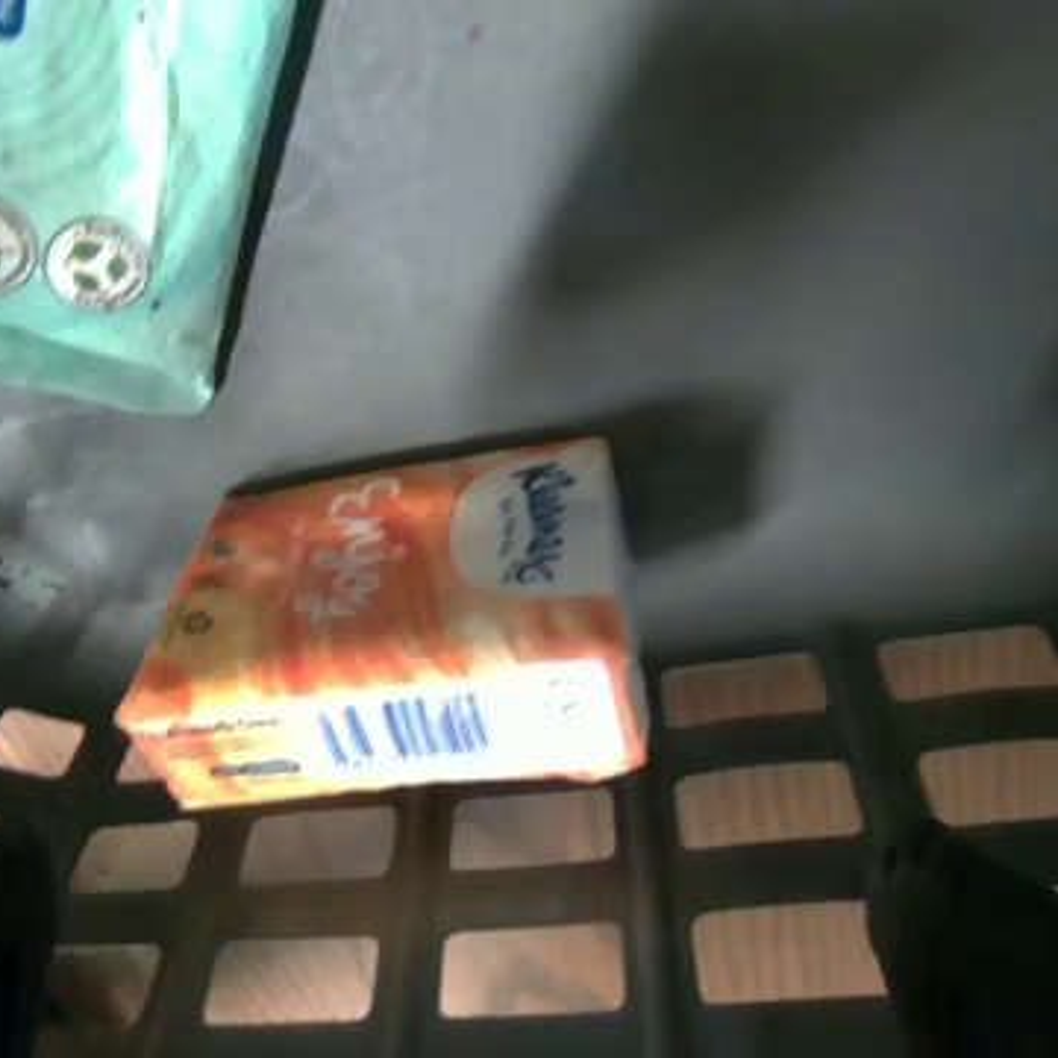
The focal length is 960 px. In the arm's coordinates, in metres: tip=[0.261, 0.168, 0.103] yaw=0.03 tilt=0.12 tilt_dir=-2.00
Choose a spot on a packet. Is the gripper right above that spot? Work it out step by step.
Packet: pixel (395, 648)
Spot straight below the gripper: (474, 556)
Gap right in the image ≈ -0.010 m
Gap up in the image ≈ -0.008 m
Image right, in the arm's axes = (cos(yaw), sin(yaw)) = (cos(0.03), sin(0.03)) = (1.000, 0.030)
Image up, in the arm's axes = (-sin(yaw), cos(yaw)) = (-0.030, 1.000)
Move = gap right × image right + gap up × image up = -0.010 × (1.000, 0.030) + (-0.008) × (-0.030, 1.000) = (-0.010, -0.008) m
Target = tip + move = (0.261, 0.168) + (-0.010, -0.008) = (0.251, 0.160) m
Distance to move = √((-0.010)² + (-0.008)²) = 0.013 m
Lined up (within 0.02 m)? 0.013 < 0.02, so yes
